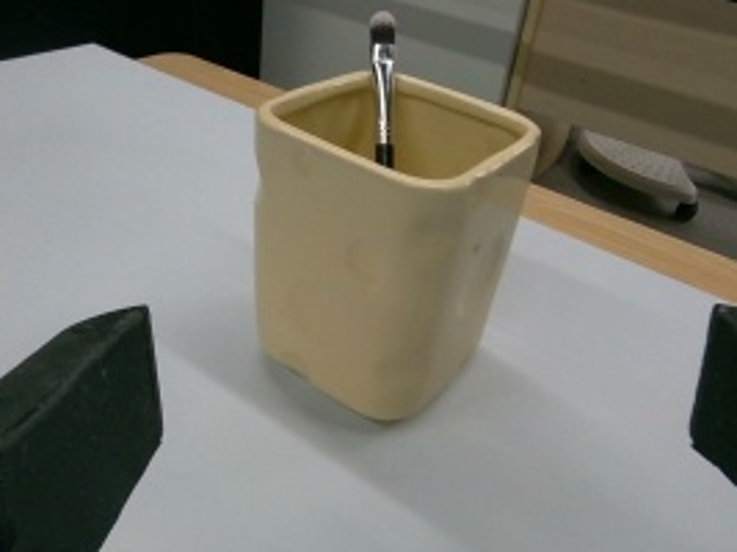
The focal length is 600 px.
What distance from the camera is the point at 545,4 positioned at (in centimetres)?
130.4

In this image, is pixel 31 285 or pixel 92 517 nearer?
pixel 92 517

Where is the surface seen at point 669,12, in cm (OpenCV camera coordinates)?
(58.7, -51.4, 117.1)

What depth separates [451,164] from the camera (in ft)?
0.812

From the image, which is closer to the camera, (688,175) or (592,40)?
(592,40)

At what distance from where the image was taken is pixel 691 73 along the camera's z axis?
1.201 meters

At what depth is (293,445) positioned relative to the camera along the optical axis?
224 mm

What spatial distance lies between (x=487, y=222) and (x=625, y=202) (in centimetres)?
177.2

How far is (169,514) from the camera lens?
0.645 feet

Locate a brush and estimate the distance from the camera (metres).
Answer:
[385,84], 0.238 metres

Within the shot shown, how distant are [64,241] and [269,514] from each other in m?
0.199

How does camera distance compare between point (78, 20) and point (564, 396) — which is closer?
point (564, 396)

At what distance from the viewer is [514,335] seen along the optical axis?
0.956 feet

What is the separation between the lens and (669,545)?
8.06 inches

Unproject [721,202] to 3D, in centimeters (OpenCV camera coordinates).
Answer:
(110.7, -22.9, 186.4)

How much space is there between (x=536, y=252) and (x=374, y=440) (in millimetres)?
177

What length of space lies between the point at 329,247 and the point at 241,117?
1.031 feet

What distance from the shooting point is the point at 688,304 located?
12.89 inches
